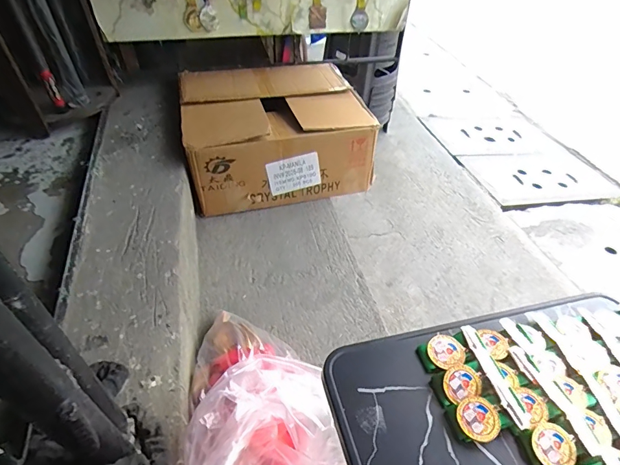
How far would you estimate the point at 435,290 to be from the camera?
141.2cm

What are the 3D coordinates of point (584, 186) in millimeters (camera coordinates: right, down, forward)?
(1526, -254, 2141)

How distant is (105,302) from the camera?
83.2 cm

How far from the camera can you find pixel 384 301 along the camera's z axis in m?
1.346

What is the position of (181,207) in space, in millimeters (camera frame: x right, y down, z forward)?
(-335, -66, 1070)

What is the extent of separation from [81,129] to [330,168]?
80.1cm

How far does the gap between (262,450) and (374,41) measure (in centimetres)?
160.7

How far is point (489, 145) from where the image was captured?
242.7 cm

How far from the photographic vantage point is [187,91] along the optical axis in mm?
1268

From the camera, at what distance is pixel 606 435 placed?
0.350 meters

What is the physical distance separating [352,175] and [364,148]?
3.98 inches

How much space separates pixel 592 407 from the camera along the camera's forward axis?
0.370 meters

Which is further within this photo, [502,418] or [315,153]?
[315,153]

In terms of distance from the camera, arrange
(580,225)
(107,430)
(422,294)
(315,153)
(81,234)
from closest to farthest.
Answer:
(107,430) < (81,234) < (315,153) < (422,294) < (580,225)

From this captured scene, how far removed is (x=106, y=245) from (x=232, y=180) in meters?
0.394

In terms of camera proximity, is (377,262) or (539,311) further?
(377,262)

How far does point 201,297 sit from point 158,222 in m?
0.223

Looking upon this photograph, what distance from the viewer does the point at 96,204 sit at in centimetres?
104.1

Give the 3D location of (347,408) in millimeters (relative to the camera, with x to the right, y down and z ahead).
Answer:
(35, 162, 366)

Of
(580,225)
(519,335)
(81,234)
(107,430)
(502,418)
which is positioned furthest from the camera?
(580,225)

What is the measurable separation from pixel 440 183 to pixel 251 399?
58.15 inches

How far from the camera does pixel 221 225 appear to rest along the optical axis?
1.257 metres
